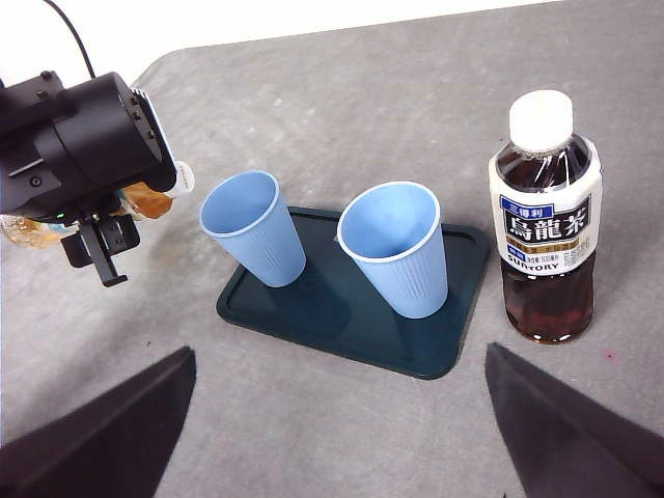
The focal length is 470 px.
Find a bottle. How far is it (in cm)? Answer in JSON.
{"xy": [545, 175], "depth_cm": 25.0}
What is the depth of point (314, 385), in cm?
42.0
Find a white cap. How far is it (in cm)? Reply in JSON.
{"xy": [541, 114], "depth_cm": 24.1}
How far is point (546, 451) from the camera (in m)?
0.092
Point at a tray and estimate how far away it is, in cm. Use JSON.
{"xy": [330, 310], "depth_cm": 45.9}
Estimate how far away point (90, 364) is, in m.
0.528
